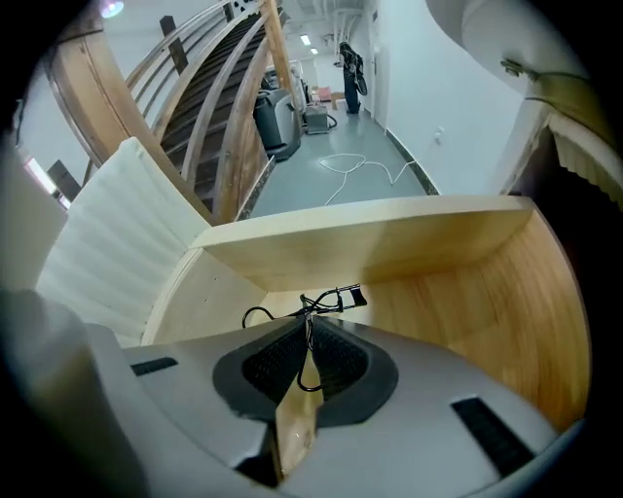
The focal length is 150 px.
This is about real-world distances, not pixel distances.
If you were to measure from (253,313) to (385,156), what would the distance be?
67.11 inches

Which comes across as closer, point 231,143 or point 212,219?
point 212,219

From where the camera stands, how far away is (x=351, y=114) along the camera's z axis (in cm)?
235.7

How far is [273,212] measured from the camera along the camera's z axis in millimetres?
1047

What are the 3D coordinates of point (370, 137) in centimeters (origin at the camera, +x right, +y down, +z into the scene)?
(76.8, -141.1, 156.7)

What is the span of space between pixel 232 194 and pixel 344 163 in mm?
1014

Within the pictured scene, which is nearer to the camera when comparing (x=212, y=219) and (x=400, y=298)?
(x=400, y=298)

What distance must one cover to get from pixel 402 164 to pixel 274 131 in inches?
50.33

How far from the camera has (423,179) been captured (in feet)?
3.021

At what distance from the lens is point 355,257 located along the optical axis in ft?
0.346

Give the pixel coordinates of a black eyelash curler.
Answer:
[327,302]

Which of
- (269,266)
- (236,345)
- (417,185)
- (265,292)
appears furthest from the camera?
(417,185)

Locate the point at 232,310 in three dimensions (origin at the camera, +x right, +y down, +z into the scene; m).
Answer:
(-0.076, 0.062, 0.126)

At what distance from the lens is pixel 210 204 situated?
30.36 inches

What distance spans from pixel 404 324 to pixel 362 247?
100mm

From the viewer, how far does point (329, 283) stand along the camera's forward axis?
14.9 cm

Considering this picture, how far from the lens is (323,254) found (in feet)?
0.333

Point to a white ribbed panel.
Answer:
[108, 242]

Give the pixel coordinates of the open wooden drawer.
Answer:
(467, 292)

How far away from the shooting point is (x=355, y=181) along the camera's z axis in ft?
3.586
